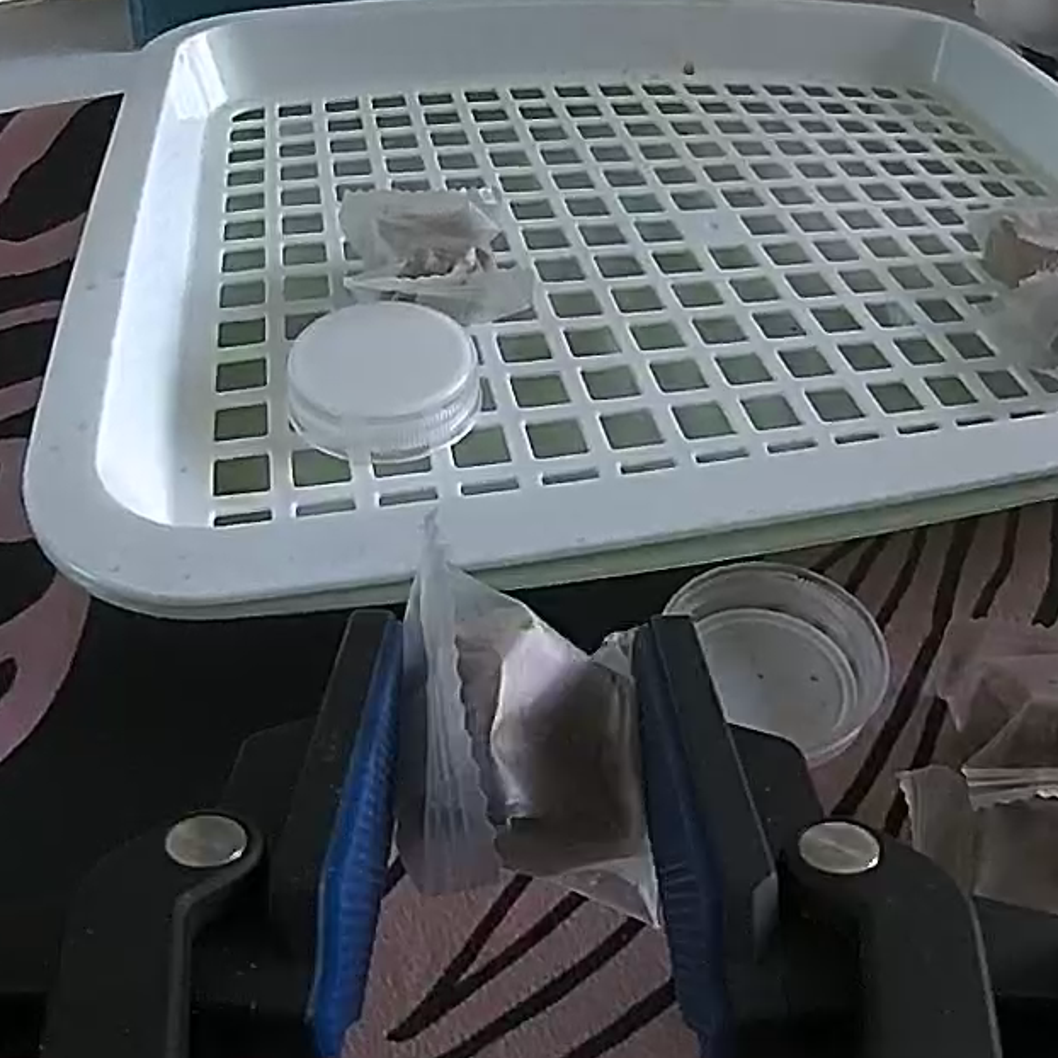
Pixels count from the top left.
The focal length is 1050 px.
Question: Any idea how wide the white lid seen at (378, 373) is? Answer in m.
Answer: 0.037m

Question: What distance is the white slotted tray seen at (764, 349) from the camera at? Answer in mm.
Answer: 236mm

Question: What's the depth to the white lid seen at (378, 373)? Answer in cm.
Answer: 20.6cm

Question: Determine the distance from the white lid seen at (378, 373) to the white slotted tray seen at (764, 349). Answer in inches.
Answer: 3.5in

